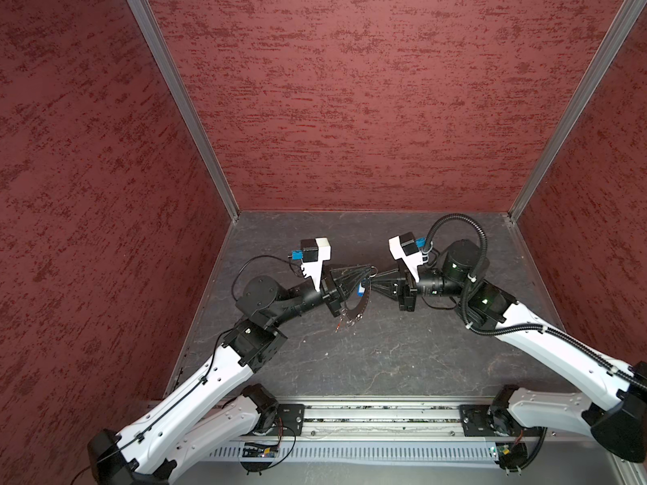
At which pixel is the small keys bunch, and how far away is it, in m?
(372, 313), 0.952 m
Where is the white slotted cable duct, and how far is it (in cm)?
(249, 453), 73.5 cm
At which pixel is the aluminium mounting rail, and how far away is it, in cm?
(344, 419), 77.0 cm
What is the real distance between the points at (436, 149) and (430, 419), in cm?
84.3
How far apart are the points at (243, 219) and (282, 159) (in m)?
0.327
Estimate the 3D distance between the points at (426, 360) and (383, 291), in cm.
39.8
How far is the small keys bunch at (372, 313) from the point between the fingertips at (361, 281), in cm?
39.9
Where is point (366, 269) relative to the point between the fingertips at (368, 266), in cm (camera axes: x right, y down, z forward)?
-0.4, 0.4, -0.3
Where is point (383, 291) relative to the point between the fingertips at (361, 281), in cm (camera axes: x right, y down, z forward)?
4.4, 1.9, 0.0
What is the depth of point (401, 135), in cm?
98.9
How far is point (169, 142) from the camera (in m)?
0.855
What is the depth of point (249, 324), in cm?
52.2
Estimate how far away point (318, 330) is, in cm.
91.4
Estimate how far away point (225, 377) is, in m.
0.463
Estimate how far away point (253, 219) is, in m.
1.218
